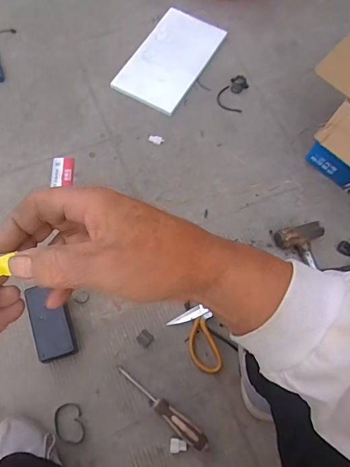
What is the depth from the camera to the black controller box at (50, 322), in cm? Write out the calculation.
Opposite edges: (36, 286), (55, 360)
True size parallel to the image plane ~ 14.5 cm
Apparent size = sqrt((55 - 36)**2 + (360 - 286)**2) = 76 px
Focal length ~ 390 px
Distance = focal length * true size / apparent size = 390 * 14.5 / 76 = 74.4 cm
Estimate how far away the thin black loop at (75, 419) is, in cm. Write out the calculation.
Opposite edges: (69, 402), (69, 444)
True size parallel to the image plane ~ 7.5 cm
Apparent size = 444 - 402 = 42 px
Distance = focal length * true size / apparent size = 390 * 7.5 / 42 = 69.6 cm
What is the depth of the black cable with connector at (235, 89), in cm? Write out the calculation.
Opposite edges: (239, 74), (229, 111)
True size parallel to the image plane ~ 9.5 cm
Apparent size = sqrt((239 - 229)**2 + (111 - 74)**2) = 38 px
Distance = focal length * true size / apparent size = 390 * 9.5 / 38 = 97.5 cm
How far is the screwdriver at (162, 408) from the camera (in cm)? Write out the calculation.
Opposite edges: (118, 366), (205, 448)
True size parallel to the image plane ~ 21.7 cm
Apparent size = sqrt((205 - 118)**2 + (448 - 366)**2) = 120 px
Distance = focal length * true size / apparent size = 390 * 21.7 / 120 = 70.5 cm
